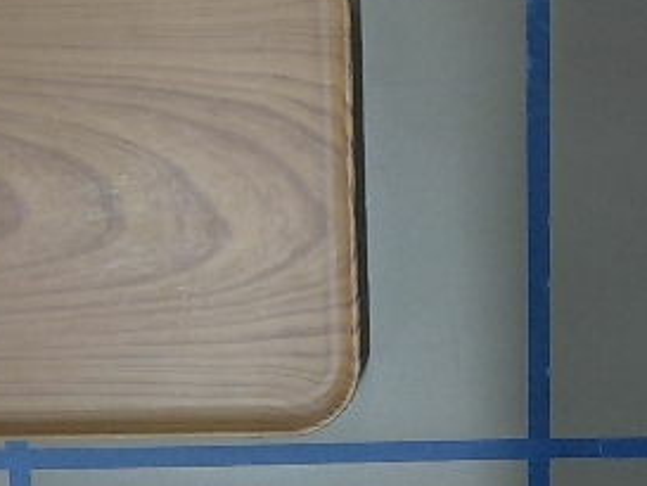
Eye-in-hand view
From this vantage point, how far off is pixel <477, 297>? 49.8 cm
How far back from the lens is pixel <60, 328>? 51.9 cm
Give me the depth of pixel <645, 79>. 46.6 cm
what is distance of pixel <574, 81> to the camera 46.9 cm
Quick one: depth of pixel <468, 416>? 51.3 cm
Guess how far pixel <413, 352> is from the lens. 50.7 cm
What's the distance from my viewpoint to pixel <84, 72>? 48.8 cm
